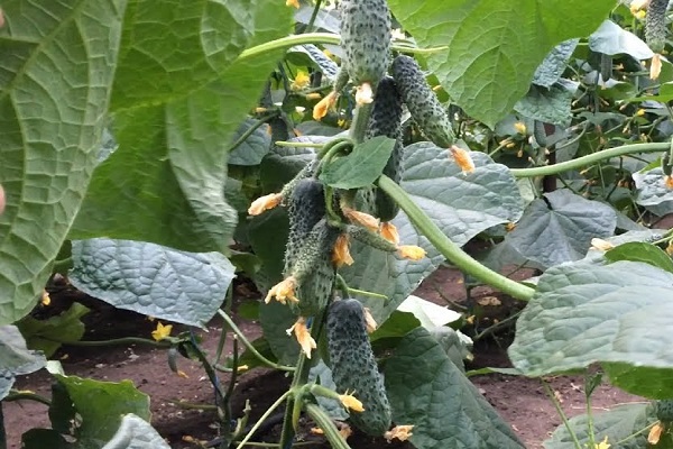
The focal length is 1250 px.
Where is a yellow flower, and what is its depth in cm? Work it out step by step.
Pixel: (303, 336)
Edge pixels: (297, 320), (310, 357)
Size in the image = √((310 − 297)² + (357 − 320)²) = 39 px
Actual size ≈ 2.7 cm
Depth = focal length × actual size ÷ size in the image = 1250 × 2.7 ÷ 39 = 86.5 cm
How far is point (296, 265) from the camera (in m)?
0.83
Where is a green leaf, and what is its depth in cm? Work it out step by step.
Pixel: (153, 278)
Edge pixels: (74, 264), (226, 292)
Size in the image = √((226 − 74)² + (292 − 264)²) = 155 px
Actual size ≈ 12.8 cm
Depth = focal length × actual size ÷ size in the image = 1250 × 12.8 ÷ 155 = 103.2 cm
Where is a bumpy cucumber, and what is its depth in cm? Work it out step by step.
Pixel: (389, 129)
Edge pixels: (387, 76), (387, 220)
Size in the image = 220 − 76 = 144 px
Actual size ≈ 10.1 cm
Depth = focal length × actual size ÷ size in the image = 1250 × 10.1 ÷ 144 = 87.7 cm
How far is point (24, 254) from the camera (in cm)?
52.5
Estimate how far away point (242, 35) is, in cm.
53.9
